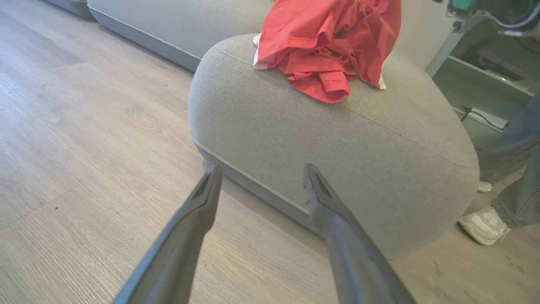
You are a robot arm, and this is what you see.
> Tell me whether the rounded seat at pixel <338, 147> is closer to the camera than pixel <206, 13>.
yes
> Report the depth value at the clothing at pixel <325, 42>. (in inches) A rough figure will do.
Roughly 13 inches from the viewpoint.
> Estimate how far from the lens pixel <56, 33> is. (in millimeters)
Depth: 1009 millimeters.
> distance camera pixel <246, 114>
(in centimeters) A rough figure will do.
Around 40 centimeters.
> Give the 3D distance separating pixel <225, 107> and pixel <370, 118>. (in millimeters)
They're about 264 millimeters apart.
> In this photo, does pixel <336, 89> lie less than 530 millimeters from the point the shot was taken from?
yes
